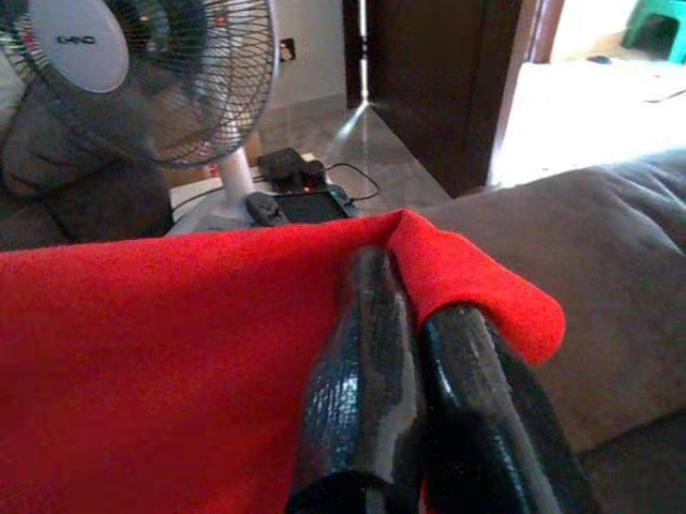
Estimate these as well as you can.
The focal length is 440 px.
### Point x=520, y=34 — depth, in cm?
Approximately 90.6 cm.

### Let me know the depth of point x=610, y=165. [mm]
It's roughly 528 mm from the lens.

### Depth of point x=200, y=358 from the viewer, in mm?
Point x=200, y=358 sits about 104 mm away.

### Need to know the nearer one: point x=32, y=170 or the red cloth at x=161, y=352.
The red cloth at x=161, y=352 is nearer.

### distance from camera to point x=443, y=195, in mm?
The camera is 1286 mm from point x=443, y=195.

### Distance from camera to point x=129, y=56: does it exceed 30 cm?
yes

